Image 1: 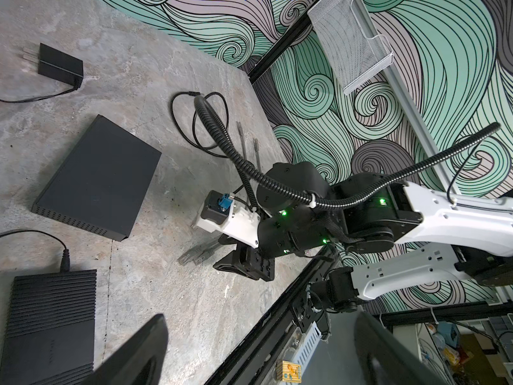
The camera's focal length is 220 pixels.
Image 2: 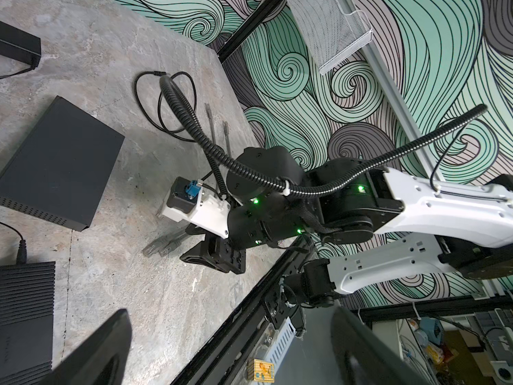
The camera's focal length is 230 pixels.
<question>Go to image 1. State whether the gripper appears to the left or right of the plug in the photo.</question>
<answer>right</answer>
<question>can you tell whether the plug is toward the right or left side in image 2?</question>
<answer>left</answer>
